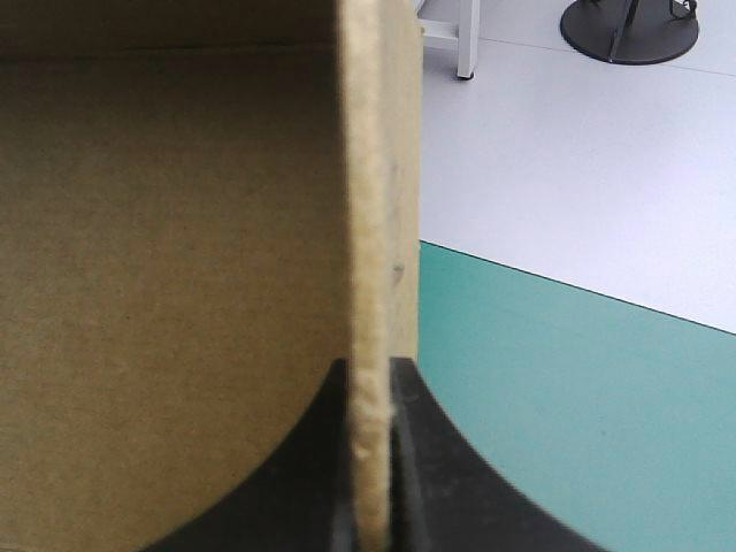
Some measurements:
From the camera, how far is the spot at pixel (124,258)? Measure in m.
0.208 meters
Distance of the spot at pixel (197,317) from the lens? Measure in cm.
20.8 centimeters
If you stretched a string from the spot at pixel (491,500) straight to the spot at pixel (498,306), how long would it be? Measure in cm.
51.4 centimeters
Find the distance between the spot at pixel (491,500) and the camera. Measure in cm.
7.0 centimeters
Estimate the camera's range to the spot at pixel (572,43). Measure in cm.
198.8 centimeters
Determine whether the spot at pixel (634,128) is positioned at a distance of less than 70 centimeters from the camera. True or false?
false
